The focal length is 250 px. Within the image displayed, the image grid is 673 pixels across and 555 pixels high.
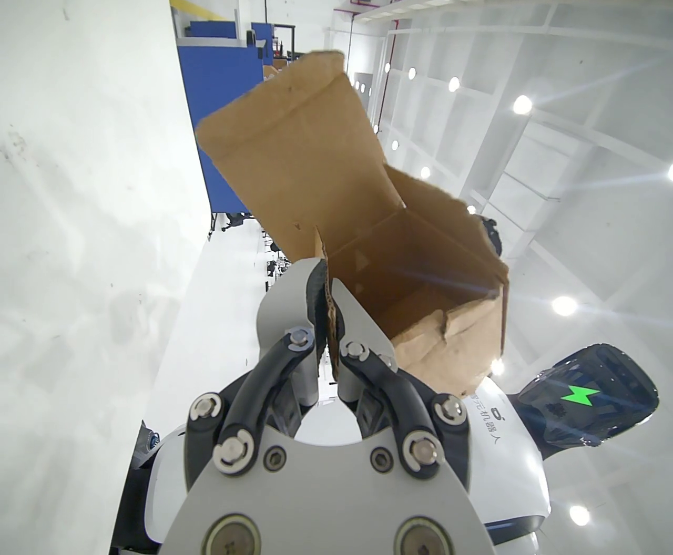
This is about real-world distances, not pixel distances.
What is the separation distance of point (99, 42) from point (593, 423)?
87.2 centimetres

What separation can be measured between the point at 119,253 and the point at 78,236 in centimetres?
5.8

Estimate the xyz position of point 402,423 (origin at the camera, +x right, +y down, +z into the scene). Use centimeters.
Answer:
(1.9, 3.6, 6.4)

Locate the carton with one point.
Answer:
(295,173)

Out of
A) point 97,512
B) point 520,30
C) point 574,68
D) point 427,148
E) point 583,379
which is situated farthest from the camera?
point 427,148

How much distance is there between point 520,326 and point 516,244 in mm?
1413

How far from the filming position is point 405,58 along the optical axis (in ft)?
18.915

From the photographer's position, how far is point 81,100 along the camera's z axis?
0.201m

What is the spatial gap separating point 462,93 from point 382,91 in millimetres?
2926

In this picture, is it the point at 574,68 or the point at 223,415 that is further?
the point at 574,68

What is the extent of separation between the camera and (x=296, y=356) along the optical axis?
84 mm

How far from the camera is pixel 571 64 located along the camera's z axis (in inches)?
113.11

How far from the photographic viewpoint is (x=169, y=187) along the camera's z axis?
1.250 ft

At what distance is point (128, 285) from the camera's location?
0.903 feet

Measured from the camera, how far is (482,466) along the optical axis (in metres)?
0.328

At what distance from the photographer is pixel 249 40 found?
826 mm

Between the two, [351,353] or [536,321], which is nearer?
[351,353]

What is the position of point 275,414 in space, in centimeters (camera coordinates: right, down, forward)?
(-1.6, 3.9, 7.5)
